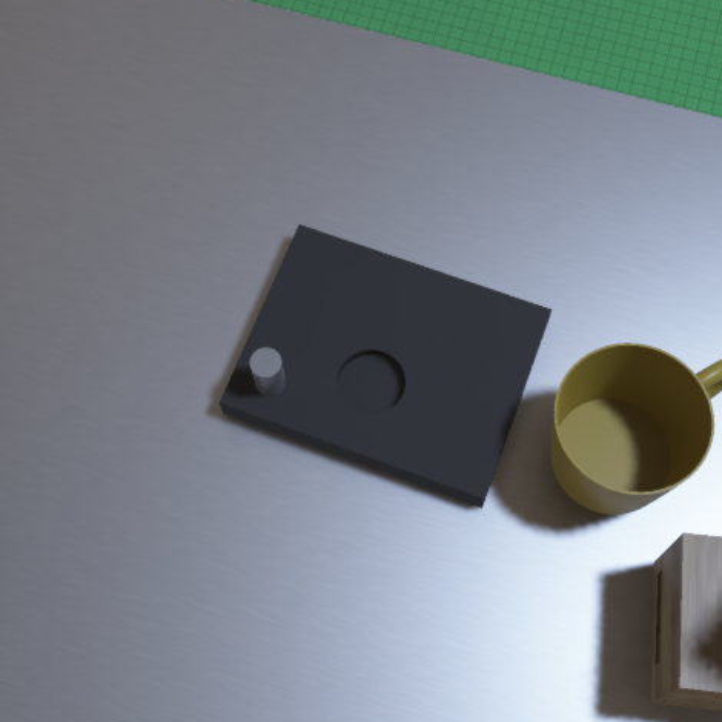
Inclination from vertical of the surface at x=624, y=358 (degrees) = 5
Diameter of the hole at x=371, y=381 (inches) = 1.5
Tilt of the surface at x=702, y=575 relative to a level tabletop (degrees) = 0
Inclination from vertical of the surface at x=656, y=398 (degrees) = 6
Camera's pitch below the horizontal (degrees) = 69
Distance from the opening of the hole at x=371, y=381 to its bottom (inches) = 0.3
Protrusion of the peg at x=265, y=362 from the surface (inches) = 1.2
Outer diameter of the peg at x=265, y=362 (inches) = 0.7
